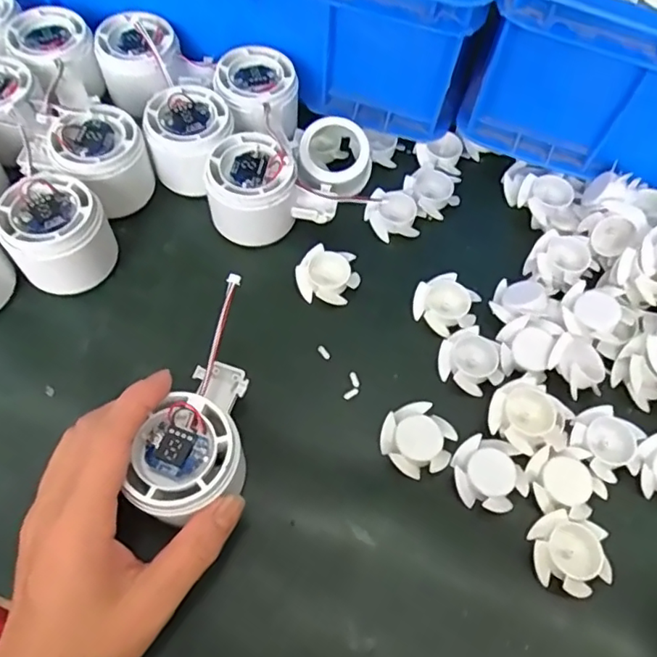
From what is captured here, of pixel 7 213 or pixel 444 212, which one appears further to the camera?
pixel 444 212

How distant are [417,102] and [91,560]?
13.93 inches

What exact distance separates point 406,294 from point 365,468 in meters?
0.12

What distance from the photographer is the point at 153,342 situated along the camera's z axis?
0.36 m

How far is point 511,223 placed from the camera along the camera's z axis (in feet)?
1.35

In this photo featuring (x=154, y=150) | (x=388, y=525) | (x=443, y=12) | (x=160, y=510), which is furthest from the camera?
(x=154, y=150)

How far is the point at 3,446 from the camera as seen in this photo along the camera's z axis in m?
0.32

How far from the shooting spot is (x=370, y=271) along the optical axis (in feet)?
1.26

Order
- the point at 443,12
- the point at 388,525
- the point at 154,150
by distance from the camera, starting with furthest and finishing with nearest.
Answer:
the point at 154,150 > the point at 443,12 > the point at 388,525

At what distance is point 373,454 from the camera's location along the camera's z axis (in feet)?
1.07

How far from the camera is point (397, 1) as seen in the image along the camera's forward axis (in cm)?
34.9

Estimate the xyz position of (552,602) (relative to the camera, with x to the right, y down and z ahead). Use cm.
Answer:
(11.5, 14.1, 29.2)

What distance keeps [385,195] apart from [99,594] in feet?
0.97

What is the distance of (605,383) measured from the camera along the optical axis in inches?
13.87

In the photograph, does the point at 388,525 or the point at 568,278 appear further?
the point at 568,278

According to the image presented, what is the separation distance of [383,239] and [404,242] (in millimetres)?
15

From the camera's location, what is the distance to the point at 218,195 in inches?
13.91

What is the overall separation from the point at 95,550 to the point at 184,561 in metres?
0.04

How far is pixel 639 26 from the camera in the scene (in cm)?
31.6

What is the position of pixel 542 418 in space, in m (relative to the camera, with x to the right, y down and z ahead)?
(0.121, 0.051, 0.323)

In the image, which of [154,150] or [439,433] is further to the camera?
[154,150]

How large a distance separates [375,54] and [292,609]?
34.9cm

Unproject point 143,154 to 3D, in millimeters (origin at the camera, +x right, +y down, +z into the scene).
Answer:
(-121, -114, 371)
